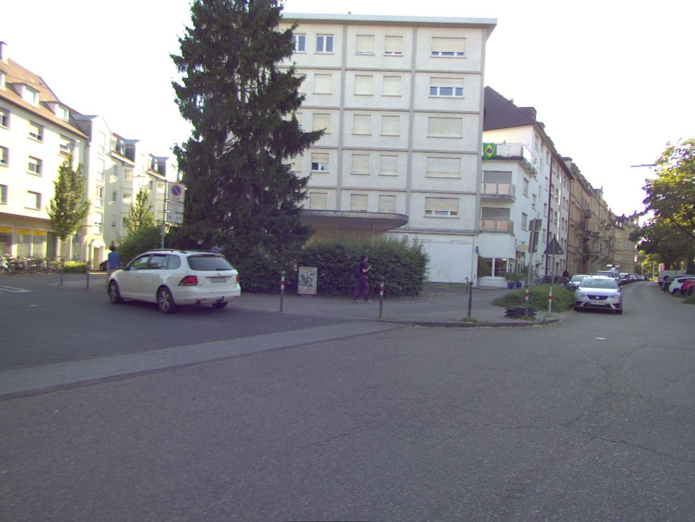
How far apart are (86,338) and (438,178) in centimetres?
2913

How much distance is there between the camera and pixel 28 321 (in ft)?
26.0

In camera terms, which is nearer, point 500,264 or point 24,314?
point 24,314

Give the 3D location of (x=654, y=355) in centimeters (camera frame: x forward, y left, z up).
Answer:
(752, -525, -155)

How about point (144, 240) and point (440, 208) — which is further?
point (440, 208)

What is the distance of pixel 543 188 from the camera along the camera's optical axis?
48.4 m

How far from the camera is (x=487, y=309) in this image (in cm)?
1417

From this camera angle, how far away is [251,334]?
309 inches

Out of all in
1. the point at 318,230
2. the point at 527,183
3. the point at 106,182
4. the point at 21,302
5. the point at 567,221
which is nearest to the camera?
the point at 21,302

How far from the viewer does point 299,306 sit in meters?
11.7

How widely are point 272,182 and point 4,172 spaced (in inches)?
1099

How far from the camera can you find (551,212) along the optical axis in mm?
55375

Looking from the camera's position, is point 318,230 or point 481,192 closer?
point 318,230

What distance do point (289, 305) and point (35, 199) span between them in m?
35.0

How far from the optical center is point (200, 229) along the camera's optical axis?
52.7 ft

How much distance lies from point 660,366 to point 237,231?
1379 cm

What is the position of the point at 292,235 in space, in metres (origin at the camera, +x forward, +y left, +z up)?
(17.57, 2.28, 1.00)

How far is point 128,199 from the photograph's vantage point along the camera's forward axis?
43300 millimetres

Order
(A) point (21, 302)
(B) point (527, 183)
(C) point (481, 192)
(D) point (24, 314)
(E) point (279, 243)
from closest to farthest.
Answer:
(D) point (24, 314) < (A) point (21, 302) < (E) point (279, 243) < (C) point (481, 192) < (B) point (527, 183)

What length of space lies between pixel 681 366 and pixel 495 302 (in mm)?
11289

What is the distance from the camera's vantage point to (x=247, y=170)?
17.1 meters

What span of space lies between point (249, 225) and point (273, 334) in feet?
30.5

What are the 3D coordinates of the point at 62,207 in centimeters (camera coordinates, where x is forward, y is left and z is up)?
(3141, 2142, 385)
